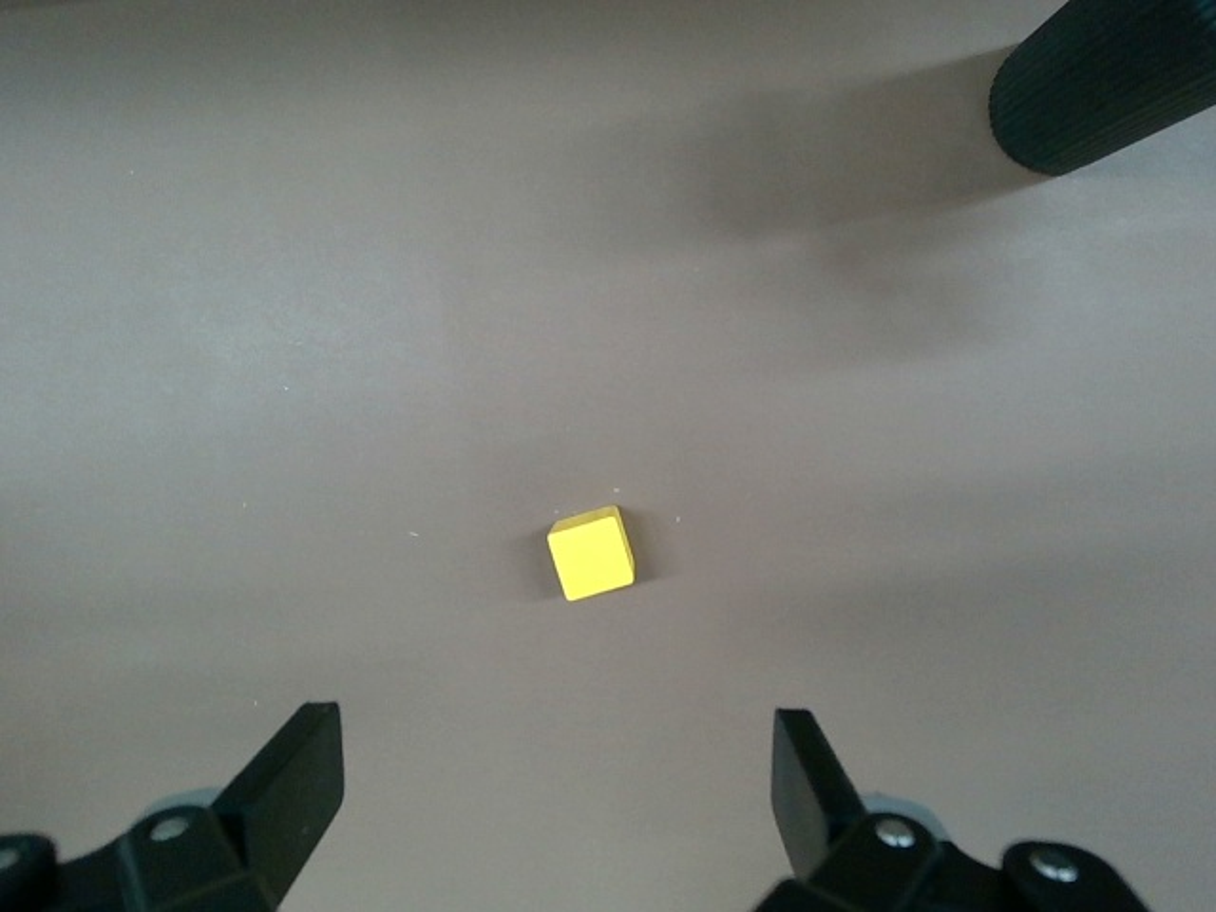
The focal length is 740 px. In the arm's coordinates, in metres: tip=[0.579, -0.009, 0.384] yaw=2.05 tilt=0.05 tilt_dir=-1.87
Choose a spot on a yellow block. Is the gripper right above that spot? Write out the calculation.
Yellow block: at (589, 542)
Where the gripper would land: (613, 499)
Error right in the image ≈ -0.014 m
Error up in the image ≈ -0.023 m
Image right, in the arm's axes = (cos(yaw), sin(yaw)) = (cos(2.05), sin(2.05)) = (-0.461, 0.887)
Image up, in the arm's axes = (-sin(yaw), cos(yaw)) = (-0.887, -0.461)
Move = error right × image right + error up × image up = -0.014 × (-0.461, 0.887) + (-0.023) × (-0.887, -0.461) = (0.027, -0.002) m
Target = tip + move = (0.579, -0.009) + (0.027, -0.002) = (0.606, -0.011) m
Distance to move = √(0.027² + (-0.002)²) = 0.027 m
Lined up (within 0.02 m)? 0.027 ≥ 0.02, so no
